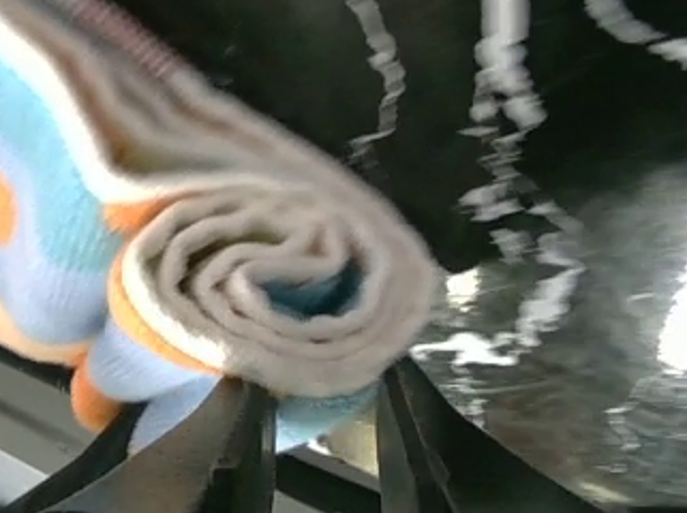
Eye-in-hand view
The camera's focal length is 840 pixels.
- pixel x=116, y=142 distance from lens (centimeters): 13
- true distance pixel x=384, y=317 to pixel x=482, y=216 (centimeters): 2
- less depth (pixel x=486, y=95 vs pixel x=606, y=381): pixel x=486, y=95
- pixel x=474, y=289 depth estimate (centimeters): 14
